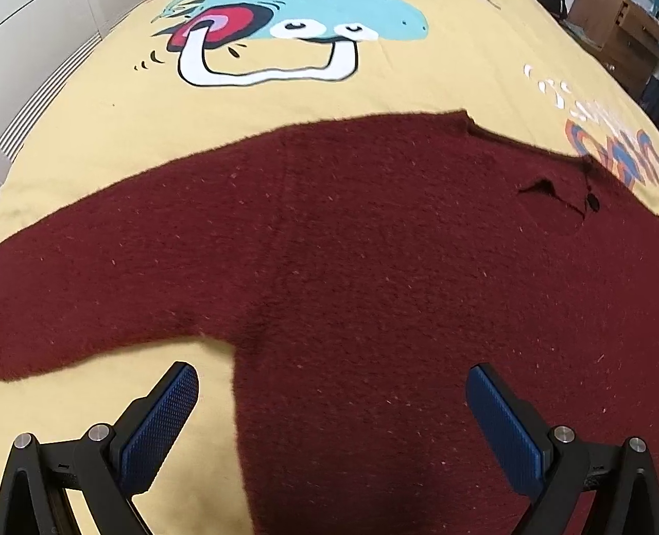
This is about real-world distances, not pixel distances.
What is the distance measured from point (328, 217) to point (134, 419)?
0.18m

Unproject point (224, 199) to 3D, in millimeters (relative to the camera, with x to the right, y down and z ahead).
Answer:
(-78, -51, 224)

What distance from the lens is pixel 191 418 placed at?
17.5 centimetres

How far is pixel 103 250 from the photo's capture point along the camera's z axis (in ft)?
0.69

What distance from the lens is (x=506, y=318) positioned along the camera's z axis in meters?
0.20

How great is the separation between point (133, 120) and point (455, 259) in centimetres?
36.8

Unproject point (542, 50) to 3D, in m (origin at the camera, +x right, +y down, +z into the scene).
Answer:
(0.466, -0.479, 0.450)

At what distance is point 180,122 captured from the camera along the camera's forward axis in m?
0.28

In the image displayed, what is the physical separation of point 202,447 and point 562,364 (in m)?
0.26

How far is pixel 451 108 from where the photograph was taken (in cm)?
29.5

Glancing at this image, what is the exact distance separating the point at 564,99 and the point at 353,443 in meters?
0.55

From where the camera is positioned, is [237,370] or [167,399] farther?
[237,370]

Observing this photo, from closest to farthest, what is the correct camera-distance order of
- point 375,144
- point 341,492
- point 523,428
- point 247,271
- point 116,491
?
point 116,491 < point 523,428 < point 341,492 < point 247,271 < point 375,144

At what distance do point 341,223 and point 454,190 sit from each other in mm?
98

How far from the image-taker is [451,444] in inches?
6.55

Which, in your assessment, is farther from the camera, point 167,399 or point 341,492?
point 341,492

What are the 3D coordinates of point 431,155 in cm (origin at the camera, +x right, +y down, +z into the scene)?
(8.6, -9.4, 24.5)

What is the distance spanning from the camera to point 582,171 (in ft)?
0.85

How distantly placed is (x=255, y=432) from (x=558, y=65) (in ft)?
2.56

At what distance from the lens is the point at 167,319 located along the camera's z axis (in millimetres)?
183

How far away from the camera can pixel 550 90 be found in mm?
351

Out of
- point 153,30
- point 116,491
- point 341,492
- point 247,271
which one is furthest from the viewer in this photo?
point 153,30

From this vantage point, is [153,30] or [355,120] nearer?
[355,120]
